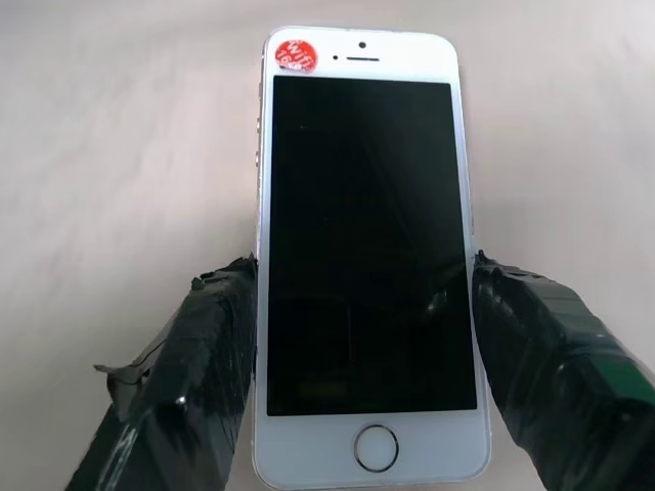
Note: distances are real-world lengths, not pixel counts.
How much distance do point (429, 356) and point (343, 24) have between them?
10.2 cm

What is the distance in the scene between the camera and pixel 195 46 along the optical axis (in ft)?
0.39

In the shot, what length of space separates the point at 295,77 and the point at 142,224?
0.189 ft

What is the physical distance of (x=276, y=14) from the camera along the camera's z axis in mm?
124

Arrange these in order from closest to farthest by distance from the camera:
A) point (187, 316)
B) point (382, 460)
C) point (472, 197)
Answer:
point (187, 316)
point (382, 460)
point (472, 197)

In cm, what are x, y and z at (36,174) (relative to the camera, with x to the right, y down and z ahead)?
(-7.7, -1.9, 10.7)

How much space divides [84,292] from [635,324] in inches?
5.76

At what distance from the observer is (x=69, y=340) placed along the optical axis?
0.10 m

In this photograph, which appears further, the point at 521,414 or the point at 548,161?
the point at 548,161

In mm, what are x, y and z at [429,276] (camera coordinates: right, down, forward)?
(26, 8, 98)

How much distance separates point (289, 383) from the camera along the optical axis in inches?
3.62

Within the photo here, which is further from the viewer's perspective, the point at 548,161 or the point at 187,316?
the point at 548,161

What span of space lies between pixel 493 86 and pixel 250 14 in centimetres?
7.9

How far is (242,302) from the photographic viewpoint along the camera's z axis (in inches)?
3.26

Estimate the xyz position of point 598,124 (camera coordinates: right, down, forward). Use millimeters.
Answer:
(88, -38, 127)

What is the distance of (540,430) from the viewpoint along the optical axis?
0.215 ft

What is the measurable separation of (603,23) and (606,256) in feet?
0.27

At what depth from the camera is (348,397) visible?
0.09 m

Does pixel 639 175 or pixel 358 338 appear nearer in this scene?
pixel 358 338

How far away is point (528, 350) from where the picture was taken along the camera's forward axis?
0.228 ft

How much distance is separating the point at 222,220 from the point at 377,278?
1.75 inches

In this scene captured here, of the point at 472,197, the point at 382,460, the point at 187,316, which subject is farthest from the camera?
the point at 472,197

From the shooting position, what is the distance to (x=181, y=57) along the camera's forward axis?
119mm
